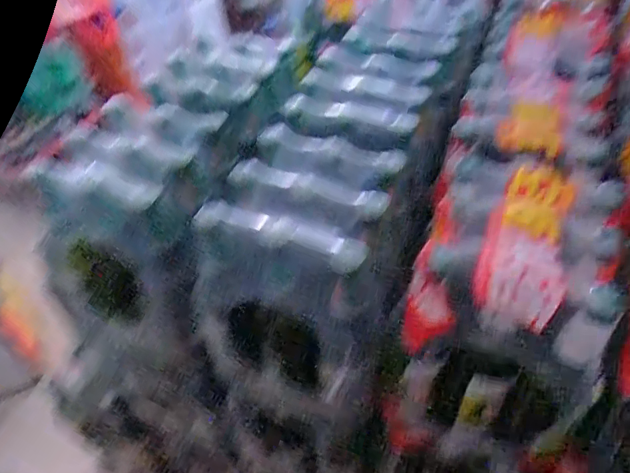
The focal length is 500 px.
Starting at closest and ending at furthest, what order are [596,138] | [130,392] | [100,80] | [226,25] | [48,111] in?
1. [596,138]
2. [130,392]
3. [48,111]
4. [100,80]
5. [226,25]

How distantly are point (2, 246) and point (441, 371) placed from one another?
47.42 inches

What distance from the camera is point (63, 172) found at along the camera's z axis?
0.52 m

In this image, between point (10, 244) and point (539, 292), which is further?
point (10, 244)

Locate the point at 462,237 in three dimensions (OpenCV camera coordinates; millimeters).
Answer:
(128, 1, 432)

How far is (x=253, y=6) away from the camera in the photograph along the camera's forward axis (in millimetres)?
2293

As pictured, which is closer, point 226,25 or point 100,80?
point 100,80

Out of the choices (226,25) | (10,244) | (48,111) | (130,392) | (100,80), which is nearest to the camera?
(130,392)

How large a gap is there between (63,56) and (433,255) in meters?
1.57

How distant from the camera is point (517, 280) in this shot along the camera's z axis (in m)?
0.41

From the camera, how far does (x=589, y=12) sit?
2.342 ft

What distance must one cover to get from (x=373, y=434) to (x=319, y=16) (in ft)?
2.56

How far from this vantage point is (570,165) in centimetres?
50.2

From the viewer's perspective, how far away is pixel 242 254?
0.48m

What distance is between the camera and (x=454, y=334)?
0.45m

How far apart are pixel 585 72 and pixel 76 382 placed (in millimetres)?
946

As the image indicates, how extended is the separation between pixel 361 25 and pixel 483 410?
0.54 metres

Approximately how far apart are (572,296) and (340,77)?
410 mm

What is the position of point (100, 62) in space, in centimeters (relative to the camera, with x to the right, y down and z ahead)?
(-74.9, -61.0, 173.7)

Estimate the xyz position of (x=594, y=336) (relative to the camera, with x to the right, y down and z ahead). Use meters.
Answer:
(0.223, 0.080, 0.397)

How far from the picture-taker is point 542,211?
1.461ft

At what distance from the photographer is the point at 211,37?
89.34 inches

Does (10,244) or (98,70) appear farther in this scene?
(98,70)
